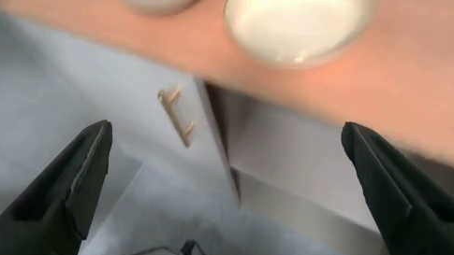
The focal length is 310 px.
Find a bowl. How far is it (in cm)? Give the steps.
Pixel: (298, 11)
Edge pixels: (226, 19), (370, 19)
Size in the image = 370 − 226 = 144 px
True size ≈ 14.4 cm
Depth = focal length × true size ÷ size in the image = 310 × 14.4 ÷ 144 = 31.0 cm
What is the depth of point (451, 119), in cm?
25.7
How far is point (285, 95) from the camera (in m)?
0.299
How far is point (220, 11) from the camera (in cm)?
38.3
